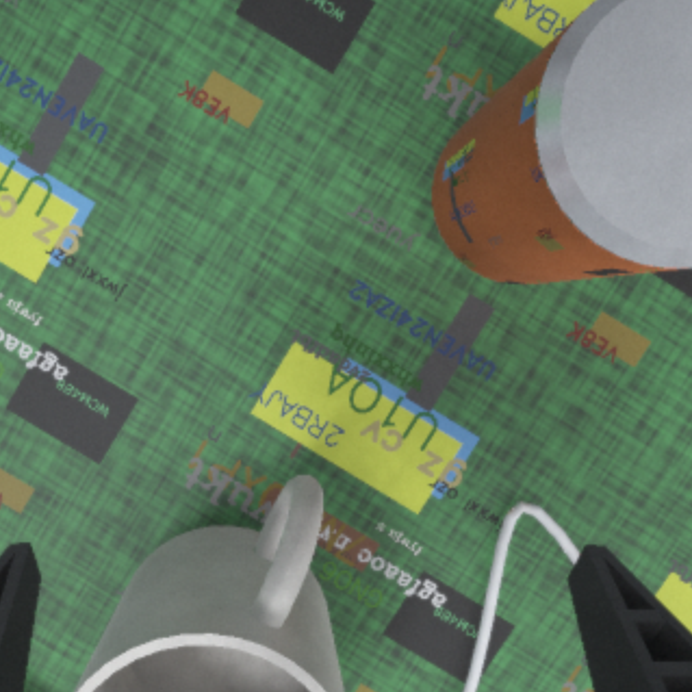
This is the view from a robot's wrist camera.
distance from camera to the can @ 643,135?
186 millimetres

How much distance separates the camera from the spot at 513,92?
213 millimetres

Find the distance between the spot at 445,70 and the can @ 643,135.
133 millimetres

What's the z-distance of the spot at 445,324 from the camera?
307 millimetres

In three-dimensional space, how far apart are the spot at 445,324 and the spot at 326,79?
101 millimetres

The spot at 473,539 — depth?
312 millimetres

